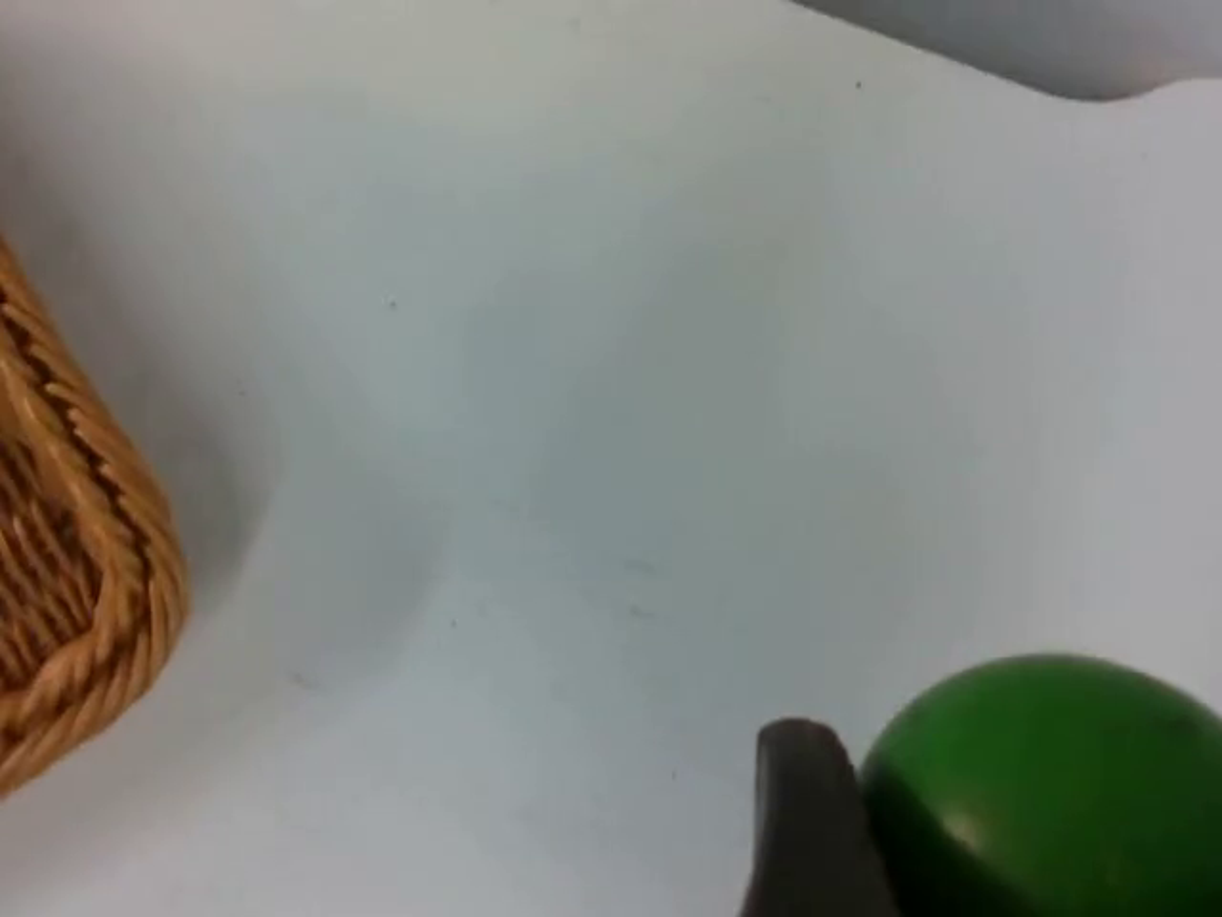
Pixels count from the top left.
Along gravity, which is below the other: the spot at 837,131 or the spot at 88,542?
the spot at 837,131
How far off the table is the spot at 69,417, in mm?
67 millimeters
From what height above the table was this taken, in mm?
330 millimeters
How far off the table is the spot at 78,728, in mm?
66 millimeters
